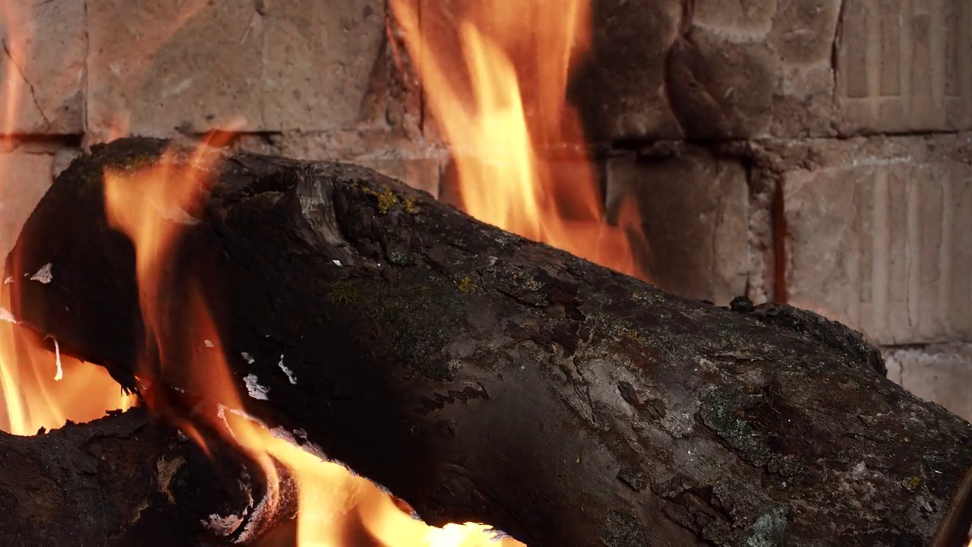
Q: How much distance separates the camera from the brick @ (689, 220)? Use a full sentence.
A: The brick @ (689, 220) appears at a camera distance of 53.7 centimetres.
